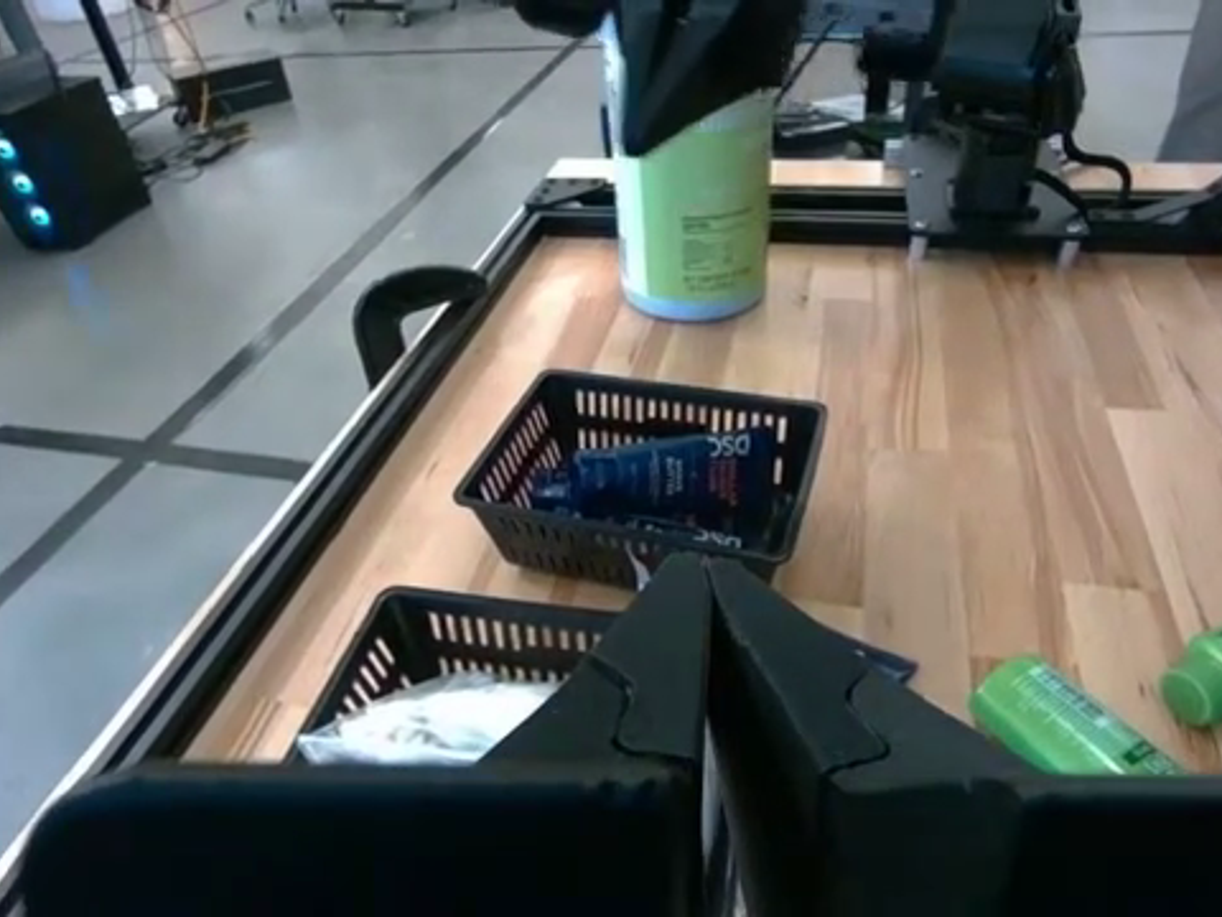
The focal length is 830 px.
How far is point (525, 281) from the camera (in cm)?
65.8
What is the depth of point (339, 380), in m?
2.221
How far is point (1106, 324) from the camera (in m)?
0.541
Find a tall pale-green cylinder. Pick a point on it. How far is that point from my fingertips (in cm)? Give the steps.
Where the fingertips would meet: pixel (700, 610), depth ≈ 11.0 cm
Tall pale-green cylinder: pixel (696, 189), depth ≈ 52.4 cm
Forward = object depth - fingertip depth = 52.4 - 11.0 = 41.4 cm
Right of the fingertips ≈ 3.6 cm
Down from the fingertips ≈ -19.5 cm
Total distance = √(forward² + right² + down²) = √(41.4² + 3.6² + (-19.5)²) = 45.9 cm
